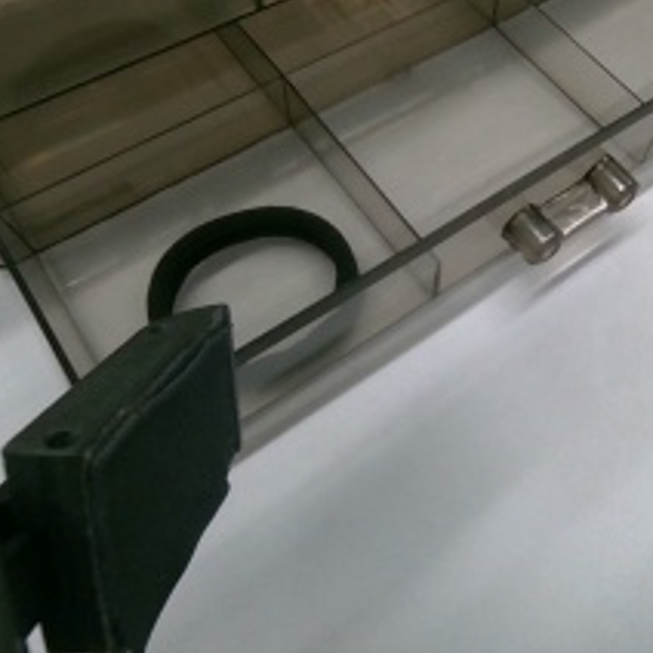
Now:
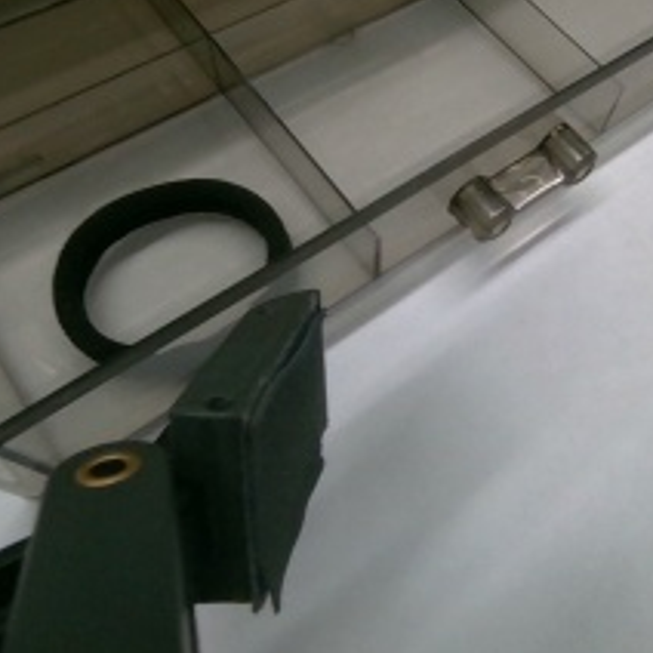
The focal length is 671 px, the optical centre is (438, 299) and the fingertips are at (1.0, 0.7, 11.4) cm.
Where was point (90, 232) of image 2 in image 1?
[178, 254]
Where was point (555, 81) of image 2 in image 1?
[599, 115]
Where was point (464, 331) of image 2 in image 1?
[512, 347]
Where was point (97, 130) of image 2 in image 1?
[180, 162]
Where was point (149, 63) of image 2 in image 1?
[229, 103]
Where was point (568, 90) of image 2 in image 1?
[613, 126]
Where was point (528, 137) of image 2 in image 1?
[575, 168]
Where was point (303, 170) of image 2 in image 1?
[368, 198]
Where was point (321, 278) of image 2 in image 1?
[384, 298]
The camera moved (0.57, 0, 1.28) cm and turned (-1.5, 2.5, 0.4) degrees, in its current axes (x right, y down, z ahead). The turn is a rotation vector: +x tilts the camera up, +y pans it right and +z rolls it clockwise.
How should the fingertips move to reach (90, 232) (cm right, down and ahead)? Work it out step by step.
Match in image 1: (178, 254)
Lens distortion: small
Without the rotation = (178, 254) rotated by (1.5, -2.5, -0.4) degrees = (143, 237)
Shift in x = 143 - 90 = 53 px
Pixels from centre = 143 - 438 = -295 px
Depth = (focal length * move right - pixels from centre * move ahead) / shift = (671 * 0.57 - (-295) * 1.28) / 53 = (382.47 - (-377.6)) / 53 = 760.07 / 53 = 14.3 cm
Right of the camera = (x - centre x) * depth / focal length = (90 - 438) * 14.3 / 671 = -7.4 cm
Down from the camera = (y - centre y) * depth / focal length = (232 - 299) * 14.3 / 671 = -1.4 cm
Offset = (right, down, depth) - fingertips = (-7.4, -1.4, 14.3) - (1.0, 0.7, 11.4) = (-8.4, -2.1, 2.9) cm
Between the fingers? no
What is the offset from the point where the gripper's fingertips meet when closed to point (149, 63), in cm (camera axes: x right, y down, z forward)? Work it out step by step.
Match in image 1: (229, 103)
Lens distortion: small
Without the rotation = (229, 103) rotated by (1.5, -2.5, -0.4) degrees = (193, 82)
Shift in x = 193 - 149 = 44 px
Pixels from centre = 193 - 438 = -245 px
Depth = (focal length * move right - pixels from centre * move ahead) / shift = (671 * 0.57 - (-245) * 1.28) / 44 = (382.47 - (-313.6)) / 44 = 696.07 / 44 = 15.8 cm
Right of the camera = (x - centre x) * depth / focal length = (149 - 438) * 15.8 / 671 = -6.8 cm
Down from the camera = (y - centre y) * depth / focal length = (63 - 299) * 15.8 / 671 = -5.6 cm
Offset = (right, down, depth) - fingertips = (-6.8, -5.6, 15.8) - (1.0, 0.7, 11.4) = (-7.8, -6.3, 4.4) cm
Between the fingers? no
